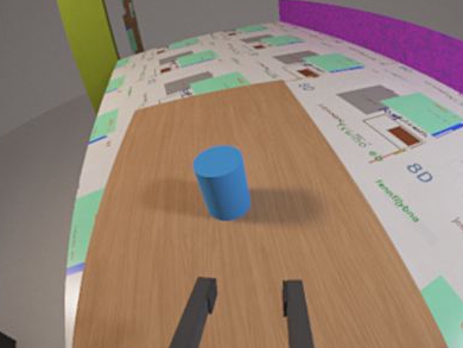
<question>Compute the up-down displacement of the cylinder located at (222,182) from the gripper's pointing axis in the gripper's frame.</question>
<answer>That's 0.8 inches up, gripper frame.</answer>
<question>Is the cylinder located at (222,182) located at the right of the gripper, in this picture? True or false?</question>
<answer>False</answer>
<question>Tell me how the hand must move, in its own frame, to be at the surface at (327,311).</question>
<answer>The move is 2.5 inches to the right, 3.3 inches down and 2.9 inches forward.</answer>
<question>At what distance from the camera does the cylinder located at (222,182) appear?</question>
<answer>Somewhere near 11.1 inches.</answer>
